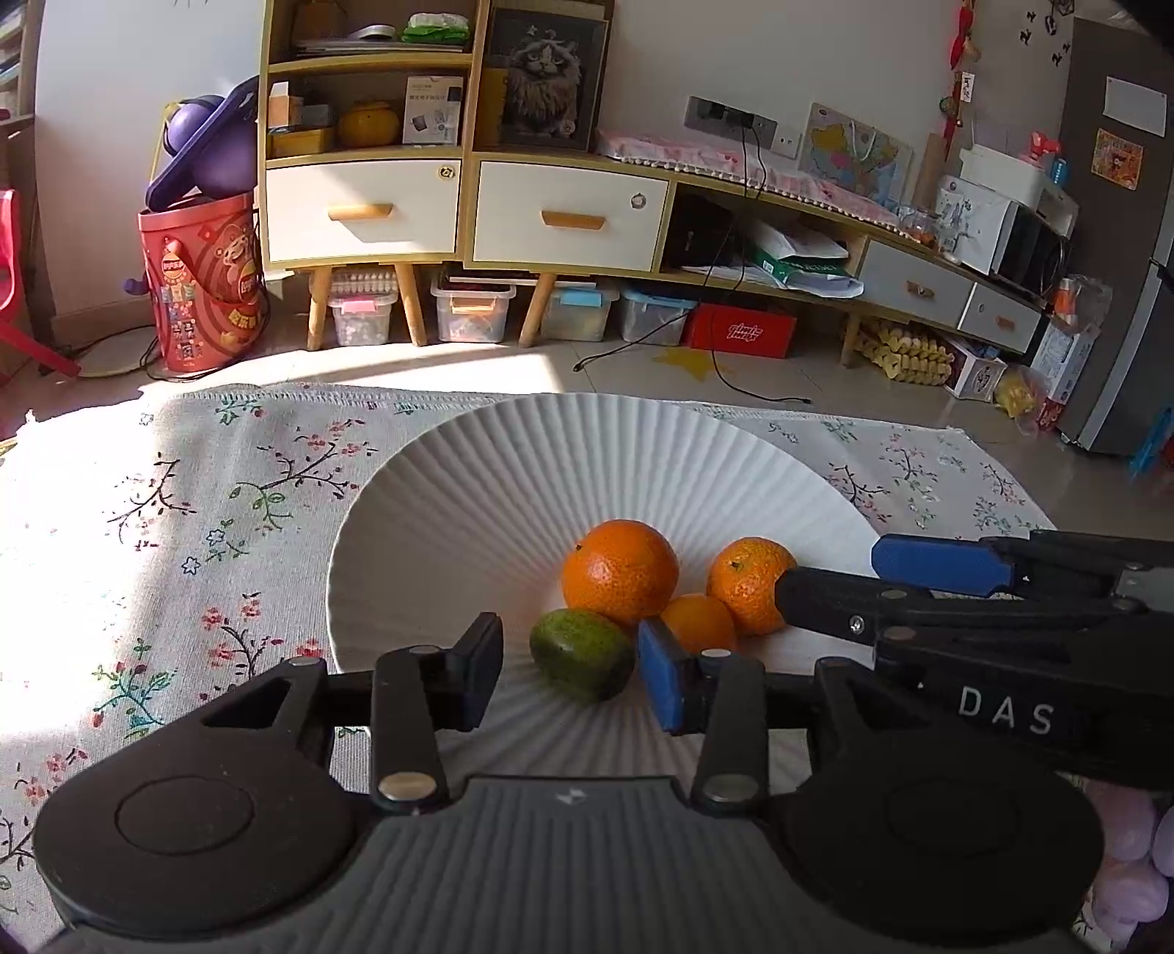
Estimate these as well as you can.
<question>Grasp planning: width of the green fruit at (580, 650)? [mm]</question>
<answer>34 millimetres</answer>
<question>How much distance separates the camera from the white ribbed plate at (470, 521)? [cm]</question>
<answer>20.6 centimetres.</answer>
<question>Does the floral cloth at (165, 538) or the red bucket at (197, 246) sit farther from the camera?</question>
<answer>The more distant is the red bucket.</answer>
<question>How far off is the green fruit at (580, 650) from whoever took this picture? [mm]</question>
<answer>The camera is 163 millimetres from the green fruit at (580, 650).</answer>
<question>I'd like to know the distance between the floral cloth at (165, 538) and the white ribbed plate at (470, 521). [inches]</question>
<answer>About 5.7 inches, straight-line.</answer>
